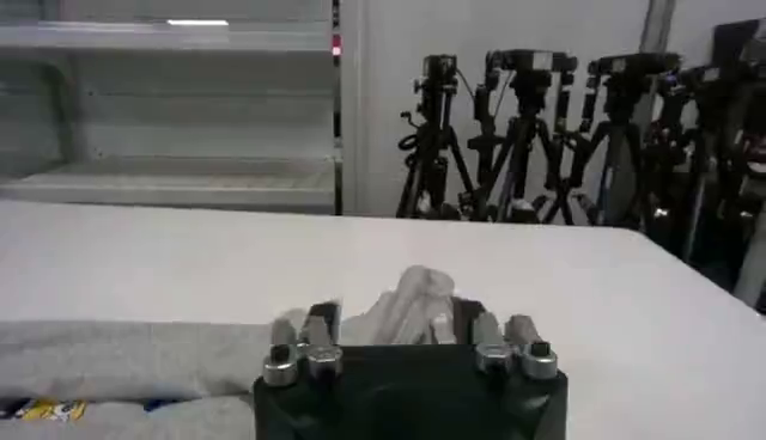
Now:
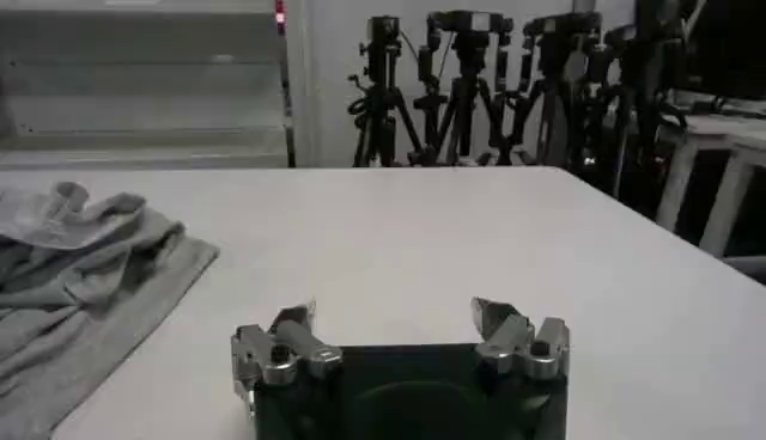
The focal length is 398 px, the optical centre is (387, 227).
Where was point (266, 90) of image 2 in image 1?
[318, 122]
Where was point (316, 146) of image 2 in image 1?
[364, 181]
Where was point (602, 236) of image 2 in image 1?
[702, 333]
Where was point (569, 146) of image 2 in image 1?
[637, 194]
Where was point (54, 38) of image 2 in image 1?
[129, 71]
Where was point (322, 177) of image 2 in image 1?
[368, 227]
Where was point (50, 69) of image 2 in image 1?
[123, 99]
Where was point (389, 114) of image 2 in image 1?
[441, 153]
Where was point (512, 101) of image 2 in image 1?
[573, 142]
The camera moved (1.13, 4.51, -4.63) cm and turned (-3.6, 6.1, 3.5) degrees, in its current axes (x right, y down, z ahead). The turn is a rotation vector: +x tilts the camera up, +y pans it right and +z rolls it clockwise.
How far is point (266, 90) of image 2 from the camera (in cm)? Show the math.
In image 1: (318, 122)
Lens distortion: small
Without the rotation = (318, 122) rotated by (3.6, -6.1, -3.5) degrees = (264, 98)
Parallax in y = 98 − 90 = 8 px, too small to triangulate
Depth ≈ 129.9 cm
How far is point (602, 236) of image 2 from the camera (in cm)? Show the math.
In image 1: (702, 333)
Lens distortion: small
Without the rotation = (702, 333) rotated by (3.6, -6.1, -3.5) degrees = (639, 284)
Parallax in y = 284 − 236 = 48 px
Pixels from centre = 284 − 227 = 57 px
Depth = (focal length × move down − pixels from centre × move ahead) ÷ parallax = (398 × 4.51 − 57 × (-4.63)) ÷ 48 = (1794.98 − (-263.91)) ÷ 48 = 2058.89 ÷ 48 = 42.9 cm
